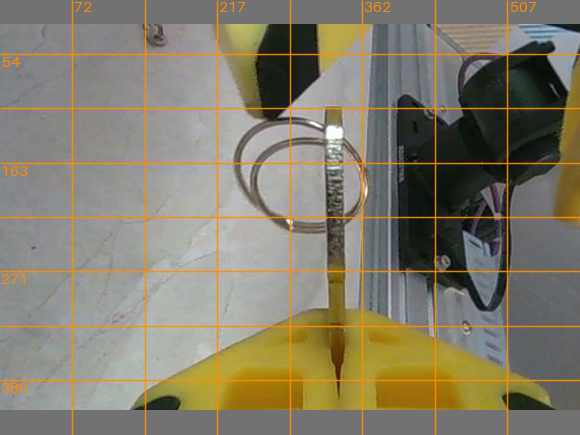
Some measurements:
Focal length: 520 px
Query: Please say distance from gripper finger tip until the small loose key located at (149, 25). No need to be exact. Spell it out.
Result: thirty-one centimetres
